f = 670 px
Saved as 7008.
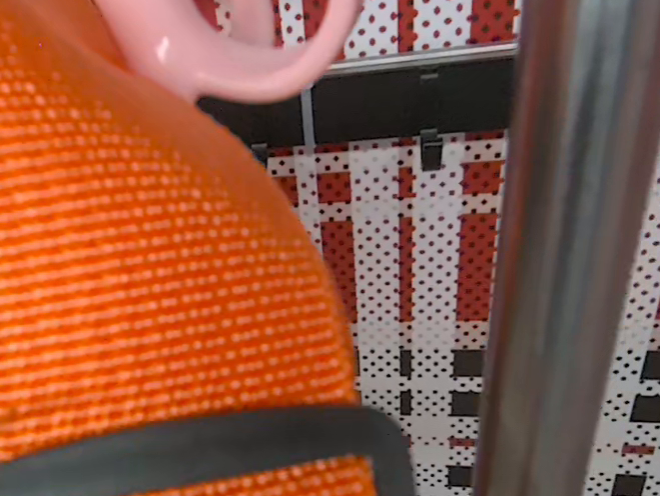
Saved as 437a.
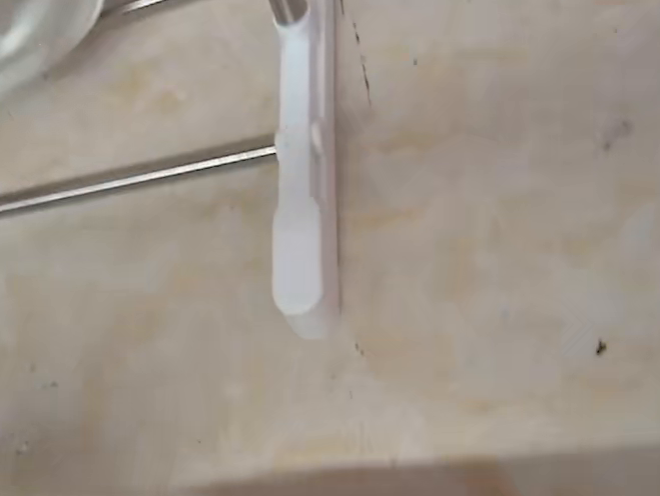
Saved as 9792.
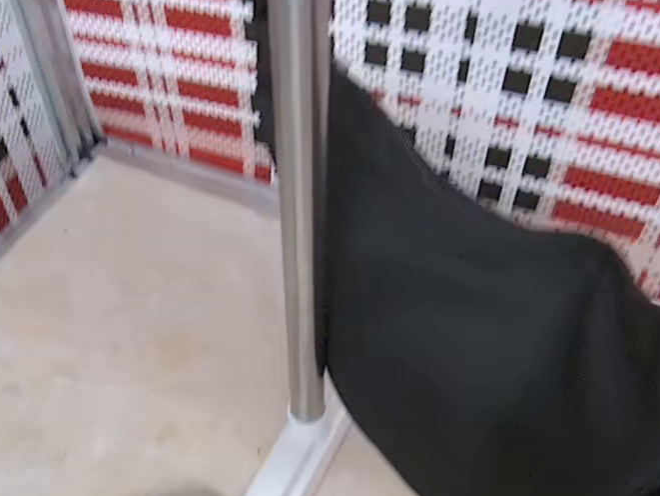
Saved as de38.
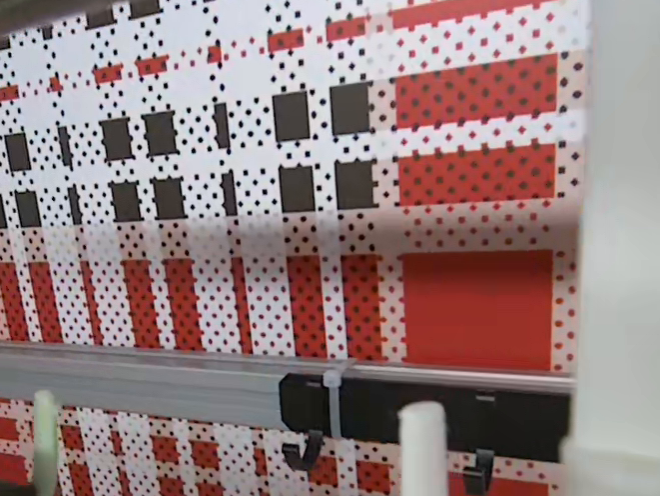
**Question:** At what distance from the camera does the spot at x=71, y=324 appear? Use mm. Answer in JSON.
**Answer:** {"answer_mm": 428}

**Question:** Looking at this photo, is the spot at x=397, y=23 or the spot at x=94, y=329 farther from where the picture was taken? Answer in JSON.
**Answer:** {"answer": "spot at x=94, y=329"}

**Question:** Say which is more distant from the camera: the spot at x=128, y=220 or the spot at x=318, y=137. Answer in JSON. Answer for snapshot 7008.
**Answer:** {"answer": "spot at x=318, y=137"}

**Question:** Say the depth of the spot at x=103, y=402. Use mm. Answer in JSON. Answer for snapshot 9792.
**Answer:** {"answer_mm": 501}

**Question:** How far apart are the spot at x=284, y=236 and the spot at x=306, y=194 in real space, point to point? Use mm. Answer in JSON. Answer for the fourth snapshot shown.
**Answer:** {"answer_mm": 25}

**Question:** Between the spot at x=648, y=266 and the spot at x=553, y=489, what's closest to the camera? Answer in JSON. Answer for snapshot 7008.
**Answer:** {"answer": "spot at x=553, y=489"}

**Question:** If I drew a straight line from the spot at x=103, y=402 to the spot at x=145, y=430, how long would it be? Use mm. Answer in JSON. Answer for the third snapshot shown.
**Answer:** {"answer_mm": 44}

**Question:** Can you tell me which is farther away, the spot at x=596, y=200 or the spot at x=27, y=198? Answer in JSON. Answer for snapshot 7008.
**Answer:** {"answer": "spot at x=596, y=200"}

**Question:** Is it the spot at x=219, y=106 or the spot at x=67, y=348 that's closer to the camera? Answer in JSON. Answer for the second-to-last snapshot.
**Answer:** {"answer": "spot at x=67, y=348"}

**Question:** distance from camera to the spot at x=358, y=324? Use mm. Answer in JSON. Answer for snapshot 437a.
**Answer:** {"answer_mm": 439}

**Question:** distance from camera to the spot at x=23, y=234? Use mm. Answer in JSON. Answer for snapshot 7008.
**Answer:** {"answer_mm": 62}

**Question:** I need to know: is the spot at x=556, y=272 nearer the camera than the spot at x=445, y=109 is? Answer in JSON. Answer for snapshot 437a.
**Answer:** {"answer": true}

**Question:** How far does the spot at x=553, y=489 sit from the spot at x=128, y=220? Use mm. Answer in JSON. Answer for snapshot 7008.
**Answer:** {"answer_mm": 94}

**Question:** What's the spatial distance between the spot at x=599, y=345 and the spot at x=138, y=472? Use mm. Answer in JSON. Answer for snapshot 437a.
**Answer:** {"answer_mm": 292}

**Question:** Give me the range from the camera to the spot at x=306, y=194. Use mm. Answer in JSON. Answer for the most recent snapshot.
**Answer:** {"answer_mm": 359}

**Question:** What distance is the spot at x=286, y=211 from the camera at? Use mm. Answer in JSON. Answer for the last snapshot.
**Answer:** {"answer_mm": 365}

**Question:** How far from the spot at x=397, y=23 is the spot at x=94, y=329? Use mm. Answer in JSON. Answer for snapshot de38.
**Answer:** {"answer_mm": 250}

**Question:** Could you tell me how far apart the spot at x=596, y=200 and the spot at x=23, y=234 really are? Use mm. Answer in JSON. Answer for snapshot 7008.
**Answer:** {"answer_mm": 75}

